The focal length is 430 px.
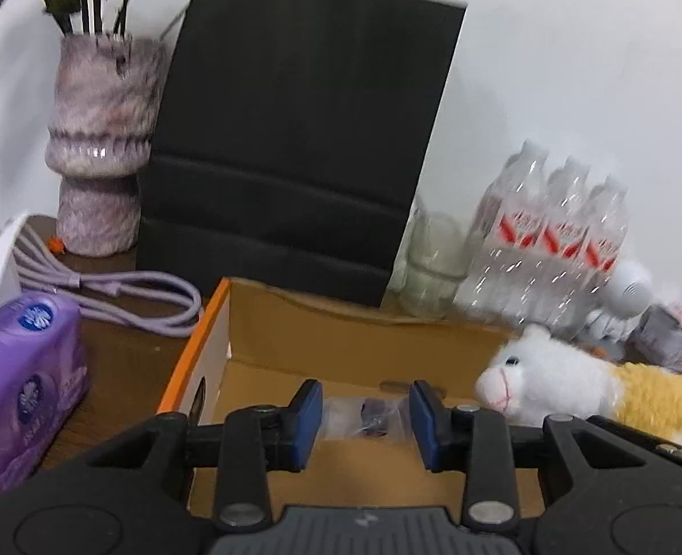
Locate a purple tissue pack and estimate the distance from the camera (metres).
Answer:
(21, 387), 0.169 metres

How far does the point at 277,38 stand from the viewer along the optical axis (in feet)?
1.107

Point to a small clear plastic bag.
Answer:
(363,411)

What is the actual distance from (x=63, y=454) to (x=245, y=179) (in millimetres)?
276

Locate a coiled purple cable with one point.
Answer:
[141, 291]

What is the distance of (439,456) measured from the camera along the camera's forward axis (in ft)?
0.317

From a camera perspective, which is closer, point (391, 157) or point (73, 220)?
point (391, 157)

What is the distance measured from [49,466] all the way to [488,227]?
1.550 ft

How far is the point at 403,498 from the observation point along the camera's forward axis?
240 millimetres

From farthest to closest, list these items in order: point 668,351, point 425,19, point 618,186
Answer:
point 668,351 > point 618,186 > point 425,19

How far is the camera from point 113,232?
42.4 cm

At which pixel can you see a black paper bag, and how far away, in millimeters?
(301,147), 372 millimeters

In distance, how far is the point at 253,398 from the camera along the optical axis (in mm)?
297

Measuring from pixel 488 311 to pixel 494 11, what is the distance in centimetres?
37.6

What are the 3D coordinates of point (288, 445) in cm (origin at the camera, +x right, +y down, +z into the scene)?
(-1.3, 4.0, 9.7)

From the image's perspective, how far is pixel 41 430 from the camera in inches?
7.42

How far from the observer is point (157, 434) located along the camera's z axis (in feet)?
0.285

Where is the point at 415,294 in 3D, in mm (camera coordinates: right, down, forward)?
(86, 20, 490)

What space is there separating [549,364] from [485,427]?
0.354 feet

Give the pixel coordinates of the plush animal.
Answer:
(569, 387)

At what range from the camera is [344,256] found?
40.7 cm

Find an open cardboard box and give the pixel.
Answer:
(255, 342)

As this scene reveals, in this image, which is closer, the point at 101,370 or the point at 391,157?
the point at 101,370
